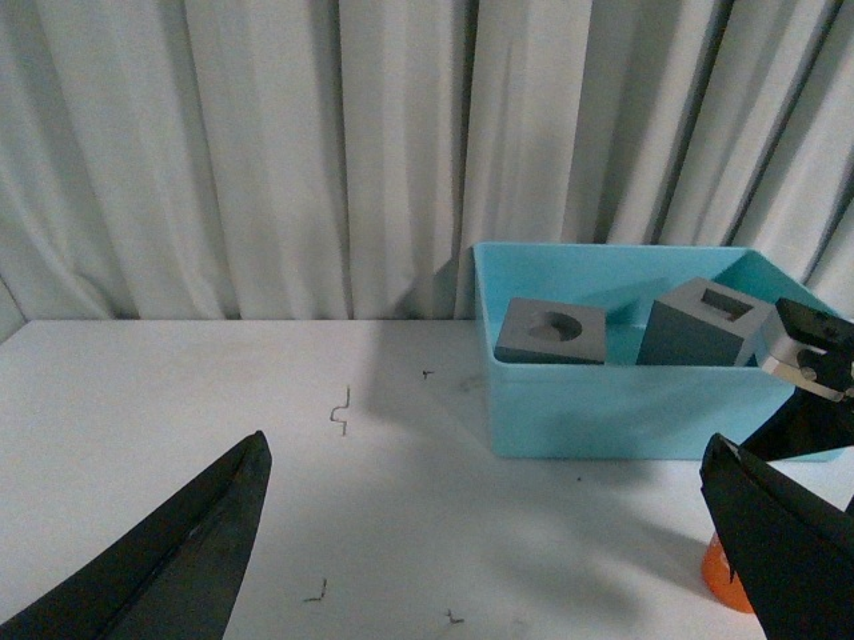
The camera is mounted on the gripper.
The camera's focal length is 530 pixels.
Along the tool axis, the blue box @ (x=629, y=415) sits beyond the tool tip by 9.9in.
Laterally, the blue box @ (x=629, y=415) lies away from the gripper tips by 6.0in right.
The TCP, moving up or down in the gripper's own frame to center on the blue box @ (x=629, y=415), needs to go 7.9in down.
